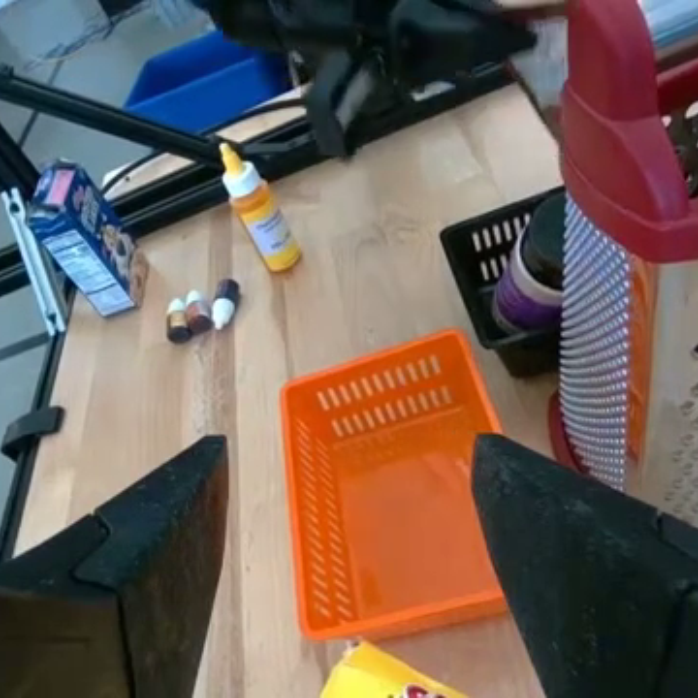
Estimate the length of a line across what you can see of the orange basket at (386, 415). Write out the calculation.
Actual size ≈ 15.0 cm
Edges: (385, 351), (407, 631)
Apparent size = √((407 − 385)² + (631 − 351)²) = 281 px
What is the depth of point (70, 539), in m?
0.07
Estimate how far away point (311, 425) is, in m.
0.39
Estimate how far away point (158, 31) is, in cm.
363.2
